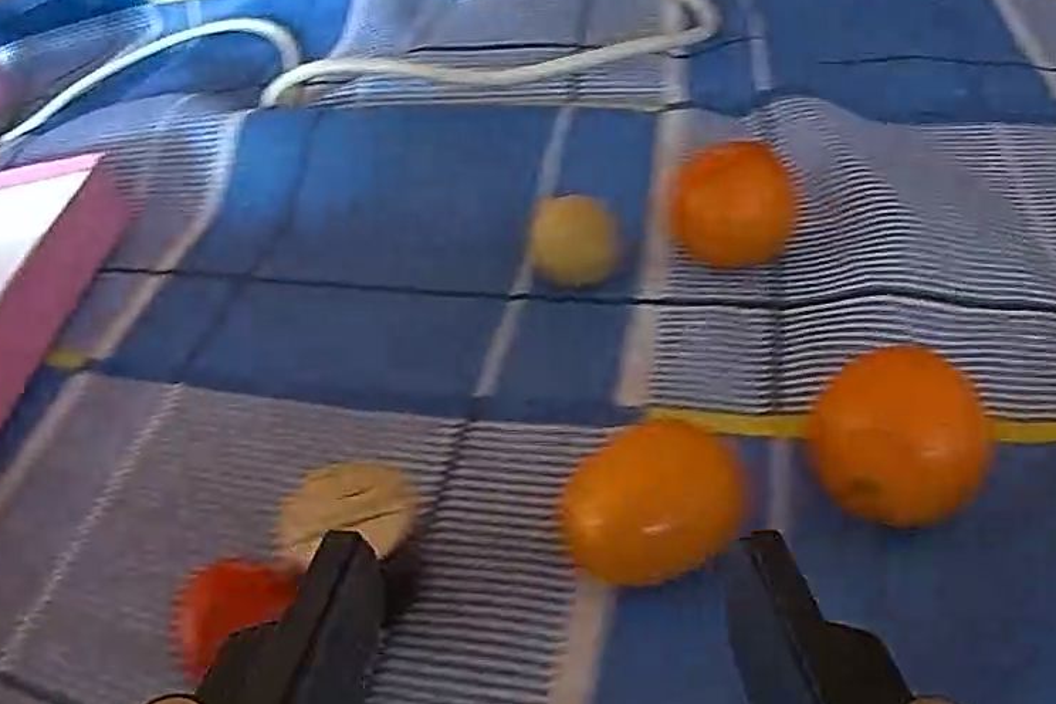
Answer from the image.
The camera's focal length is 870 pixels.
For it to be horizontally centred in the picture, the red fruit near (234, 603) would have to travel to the right.
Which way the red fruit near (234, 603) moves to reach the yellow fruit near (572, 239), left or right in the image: right.
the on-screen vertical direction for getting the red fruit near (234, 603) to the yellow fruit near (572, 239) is up
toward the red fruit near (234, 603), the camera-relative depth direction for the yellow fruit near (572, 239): closer
